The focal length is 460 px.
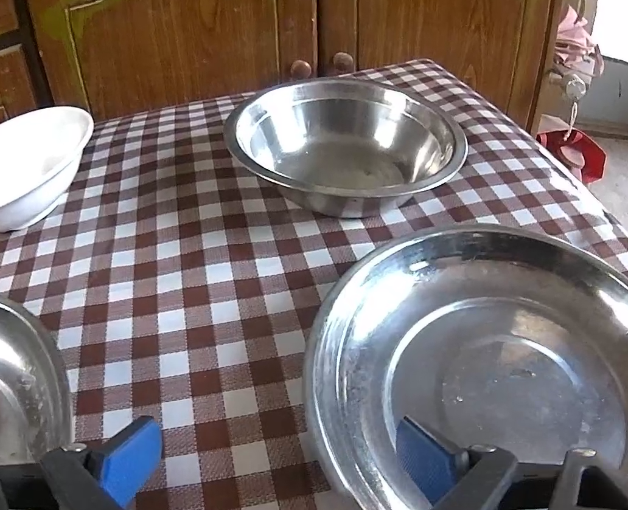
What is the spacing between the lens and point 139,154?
372 millimetres

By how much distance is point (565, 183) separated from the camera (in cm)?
33.7

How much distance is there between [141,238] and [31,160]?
0.158 meters

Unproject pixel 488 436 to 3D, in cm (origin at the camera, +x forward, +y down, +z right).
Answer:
(18.9, 8.2, 8.3)

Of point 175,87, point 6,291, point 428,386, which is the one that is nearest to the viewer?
point 428,386

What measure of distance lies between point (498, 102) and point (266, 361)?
25.45 inches

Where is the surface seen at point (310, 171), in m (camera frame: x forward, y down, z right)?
(0.343, -0.064, -0.003)

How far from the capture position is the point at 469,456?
3.67 inches

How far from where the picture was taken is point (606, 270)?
0.233m

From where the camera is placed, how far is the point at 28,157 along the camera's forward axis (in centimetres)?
34.0

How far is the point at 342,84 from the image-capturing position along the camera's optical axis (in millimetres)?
366

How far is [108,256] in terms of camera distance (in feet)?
0.921

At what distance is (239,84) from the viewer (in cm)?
59.1

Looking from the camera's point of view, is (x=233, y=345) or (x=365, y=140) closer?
(x=233, y=345)

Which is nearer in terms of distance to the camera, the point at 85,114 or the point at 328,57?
the point at 85,114

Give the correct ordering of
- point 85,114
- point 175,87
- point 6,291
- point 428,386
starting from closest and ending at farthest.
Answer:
point 428,386, point 6,291, point 85,114, point 175,87

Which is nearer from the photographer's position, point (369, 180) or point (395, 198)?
point (395, 198)

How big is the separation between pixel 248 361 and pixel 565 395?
167 mm

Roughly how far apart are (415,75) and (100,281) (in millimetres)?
429

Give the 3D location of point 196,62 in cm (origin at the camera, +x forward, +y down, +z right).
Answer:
(55.9, -26.4, -15.1)

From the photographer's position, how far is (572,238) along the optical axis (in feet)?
0.951

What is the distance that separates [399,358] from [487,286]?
7.8cm

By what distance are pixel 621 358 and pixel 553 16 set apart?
62.3 centimetres
